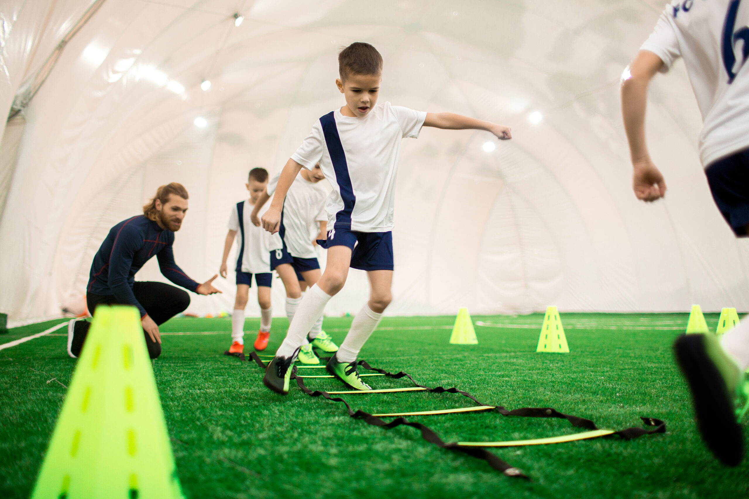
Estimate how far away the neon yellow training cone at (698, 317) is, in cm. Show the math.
Endpoints: (697, 304), (697, 333)
Actual size ≈ 35.1 cm
Apparent size = 333 − 304 = 29 px
Focal length ≈ 460 px
Distance from the camera = focal length × actual size / apparent size = 460 × 35.1 / 29 = 556.8 cm
